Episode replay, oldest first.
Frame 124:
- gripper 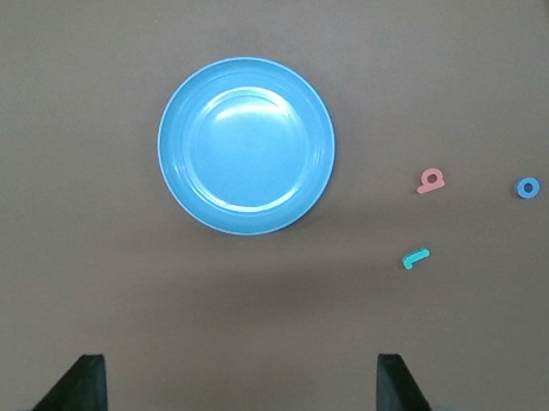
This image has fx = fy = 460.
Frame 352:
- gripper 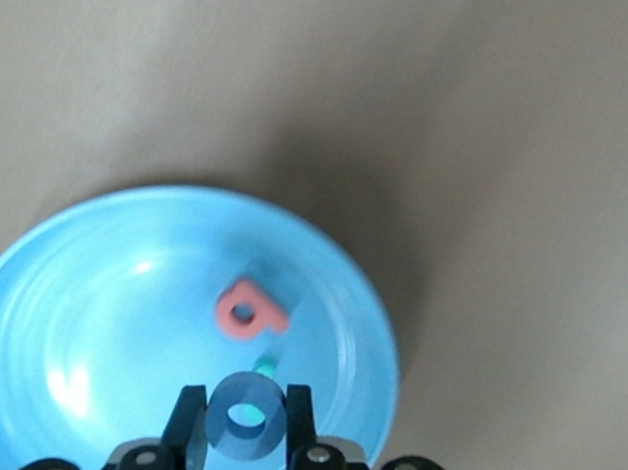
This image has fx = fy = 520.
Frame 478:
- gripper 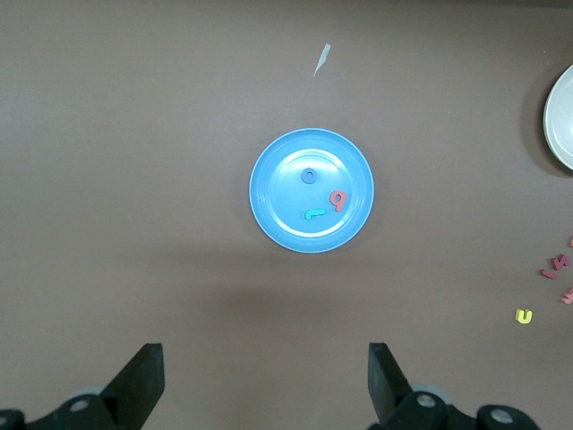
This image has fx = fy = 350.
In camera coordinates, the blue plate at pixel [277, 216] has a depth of 573 mm.
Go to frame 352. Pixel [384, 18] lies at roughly 220 mm from the camera.
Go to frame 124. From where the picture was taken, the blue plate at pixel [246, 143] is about 527 mm away.
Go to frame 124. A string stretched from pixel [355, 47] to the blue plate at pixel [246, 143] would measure 163 mm.
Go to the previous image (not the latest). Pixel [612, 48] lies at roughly 240 mm from the camera.
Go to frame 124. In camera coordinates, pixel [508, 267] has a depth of 549 mm.
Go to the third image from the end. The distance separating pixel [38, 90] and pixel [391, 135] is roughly 414 mm.
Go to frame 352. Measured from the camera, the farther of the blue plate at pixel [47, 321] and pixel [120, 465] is the blue plate at pixel [47, 321].
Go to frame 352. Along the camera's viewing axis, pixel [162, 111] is 217 mm out.
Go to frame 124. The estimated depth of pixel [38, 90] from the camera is 529 mm.
